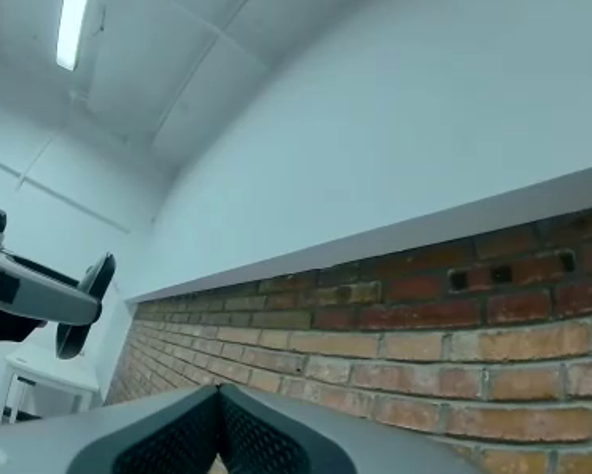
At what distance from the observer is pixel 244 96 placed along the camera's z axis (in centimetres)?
187.5

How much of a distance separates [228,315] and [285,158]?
0.59 m

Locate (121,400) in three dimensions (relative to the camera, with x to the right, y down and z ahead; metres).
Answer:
(-1.105, 1.094, 1.083)

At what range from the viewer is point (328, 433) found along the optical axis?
6.6 centimetres

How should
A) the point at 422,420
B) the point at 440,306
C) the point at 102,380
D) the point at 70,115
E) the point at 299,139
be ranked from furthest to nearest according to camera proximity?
the point at 70,115 → the point at 102,380 → the point at 299,139 → the point at 440,306 → the point at 422,420

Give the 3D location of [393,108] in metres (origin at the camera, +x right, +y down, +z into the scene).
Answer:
(0.237, -0.296, 0.552)

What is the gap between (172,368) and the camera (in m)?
0.88

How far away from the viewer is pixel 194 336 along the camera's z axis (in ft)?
2.95

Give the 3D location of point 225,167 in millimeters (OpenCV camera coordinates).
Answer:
(-366, -383, 1254)

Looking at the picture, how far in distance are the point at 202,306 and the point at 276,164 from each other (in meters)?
0.67

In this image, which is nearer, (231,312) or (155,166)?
(231,312)

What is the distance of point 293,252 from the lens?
1.807 feet

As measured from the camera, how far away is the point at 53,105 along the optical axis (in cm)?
167.9

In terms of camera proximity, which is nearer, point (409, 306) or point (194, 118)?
point (409, 306)

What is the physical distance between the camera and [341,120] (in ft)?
2.24

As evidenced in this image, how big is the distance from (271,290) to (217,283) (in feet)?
0.77

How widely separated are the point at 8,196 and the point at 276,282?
2.62m

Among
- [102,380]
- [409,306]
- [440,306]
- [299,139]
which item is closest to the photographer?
[440,306]

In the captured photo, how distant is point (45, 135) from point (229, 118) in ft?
6.61

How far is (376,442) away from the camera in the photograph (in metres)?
0.06

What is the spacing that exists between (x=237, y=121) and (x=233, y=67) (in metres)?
0.59

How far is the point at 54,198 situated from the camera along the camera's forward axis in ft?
5.13

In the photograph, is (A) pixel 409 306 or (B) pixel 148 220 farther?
(B) pixel 148 220
